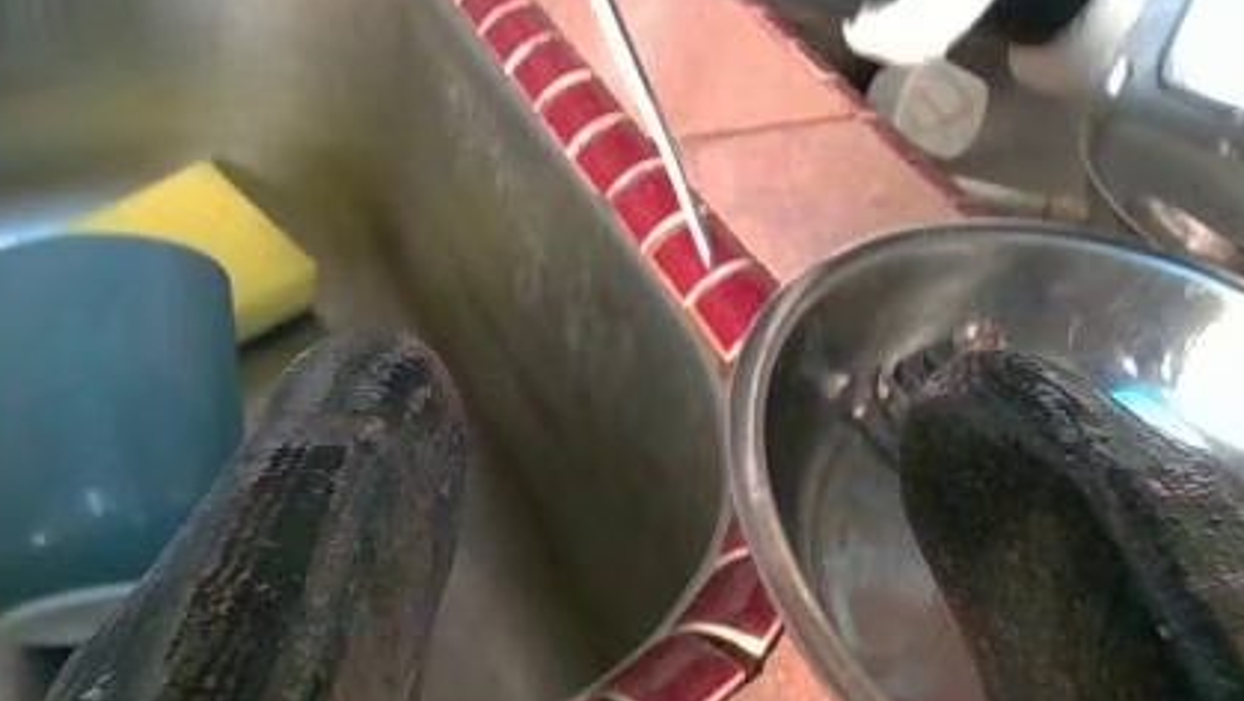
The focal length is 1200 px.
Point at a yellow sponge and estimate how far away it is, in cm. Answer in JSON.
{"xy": [197, 212], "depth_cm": 42.2}
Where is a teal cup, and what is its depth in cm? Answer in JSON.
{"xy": [87, 346], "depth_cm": 31.3}
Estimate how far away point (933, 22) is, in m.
0.187
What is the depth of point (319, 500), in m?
0.075
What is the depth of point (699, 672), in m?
0.178
